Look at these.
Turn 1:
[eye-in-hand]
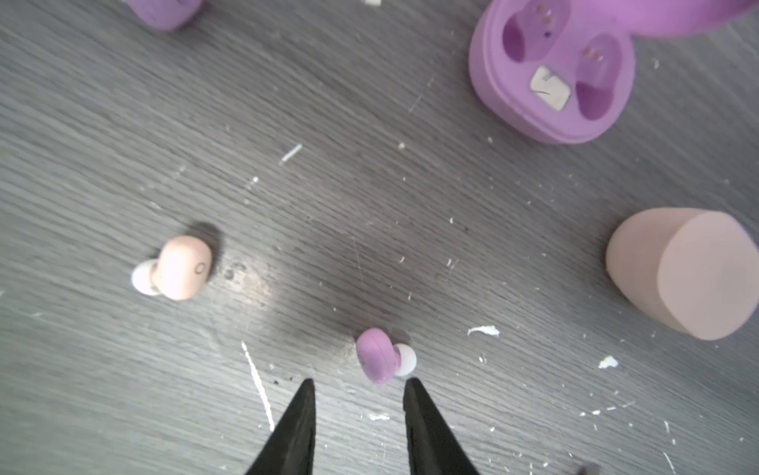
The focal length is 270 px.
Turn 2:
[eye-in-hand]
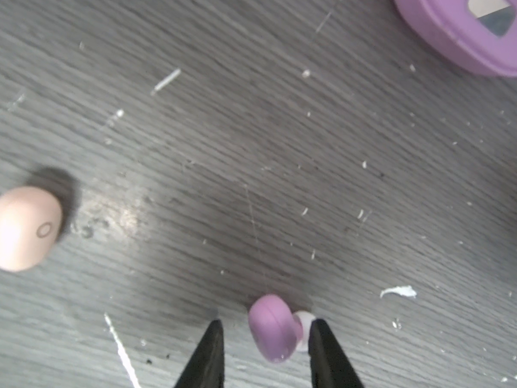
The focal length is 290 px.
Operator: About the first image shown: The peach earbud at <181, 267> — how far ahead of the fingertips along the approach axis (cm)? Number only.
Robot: 1.6
